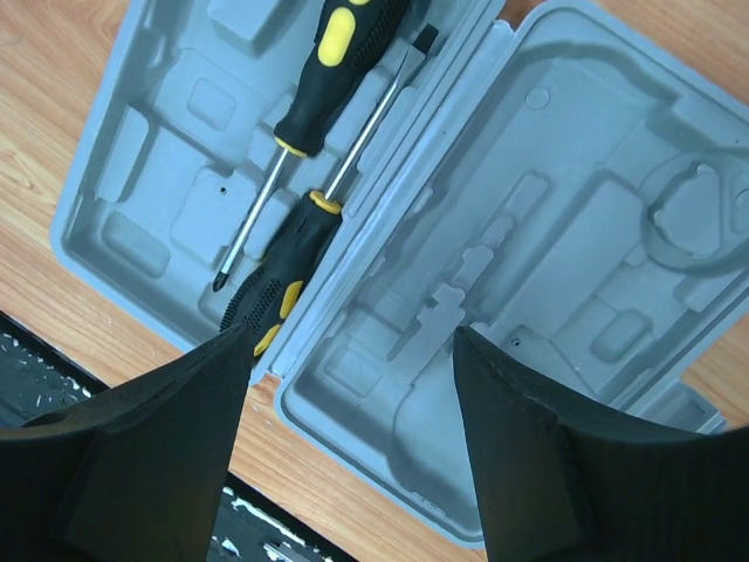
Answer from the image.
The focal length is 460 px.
Compute the distance along the gripper's forward axis from the finger tips to the yellow-and-black screwdriver at pixel (355, 34). -> About 8.2 centimetres.
Compute the distance along the gripper's forward axis from the finger tips to the grey tool case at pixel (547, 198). -> About 5.6 centimetres.
Which way should I jog the tool to line it up with the grey tool case, left or right? -> Right, I think.
